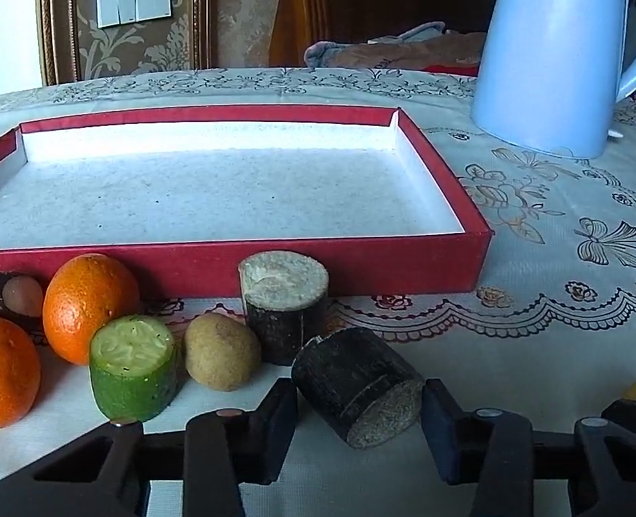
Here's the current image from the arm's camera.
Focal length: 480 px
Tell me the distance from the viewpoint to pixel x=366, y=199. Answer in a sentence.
The distance from the camera to pixel x=366, y=199 is 30.0 cm.

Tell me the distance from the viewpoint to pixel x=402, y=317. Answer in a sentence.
The distance from the camera to pixel x=402, y=317 is 21.1 cm.

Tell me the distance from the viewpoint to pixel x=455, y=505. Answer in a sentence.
The distance from the camera to pixel x=455, y=505 is 13.5 cm.

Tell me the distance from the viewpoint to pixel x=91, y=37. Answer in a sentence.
The distance from the camera to pixel x=91, y=37 is 82.4 cm.

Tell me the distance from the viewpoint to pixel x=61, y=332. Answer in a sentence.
The distance from the camera to pixel x=61, y=332 is 16.0 cm.

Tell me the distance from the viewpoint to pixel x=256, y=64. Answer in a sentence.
The distance from the camera to pixel x=256, y=64 is 124.4 cm.

